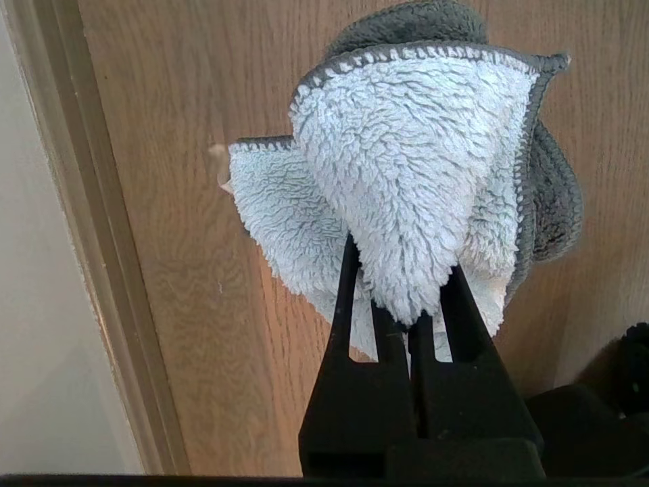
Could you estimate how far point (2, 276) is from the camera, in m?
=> 0.373
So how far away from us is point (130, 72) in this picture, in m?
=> 0.434
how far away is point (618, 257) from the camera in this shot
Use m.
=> 0.469
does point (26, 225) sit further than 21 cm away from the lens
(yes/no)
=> yes
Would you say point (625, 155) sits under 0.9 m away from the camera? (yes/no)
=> yes
